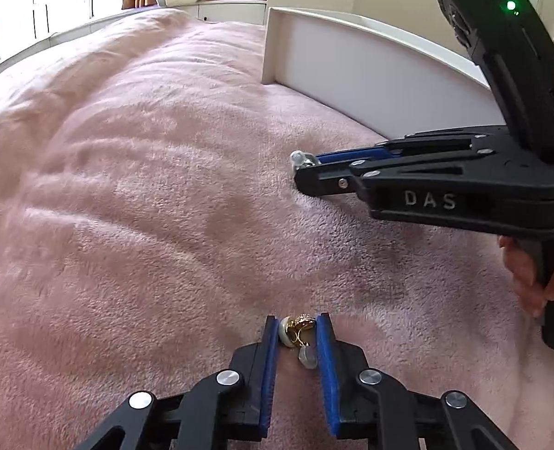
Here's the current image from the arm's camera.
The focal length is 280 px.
camera distance: the point at <352, 27> less than the point at <258, 54>? (Y/N)

Y.

camera distance: the point at <95, 421> less than the point at <117, 279>? (Y/N)

Y.

camera distance: the point at <444, 56> less than the point at <103, 102>? (Y/N)

N.

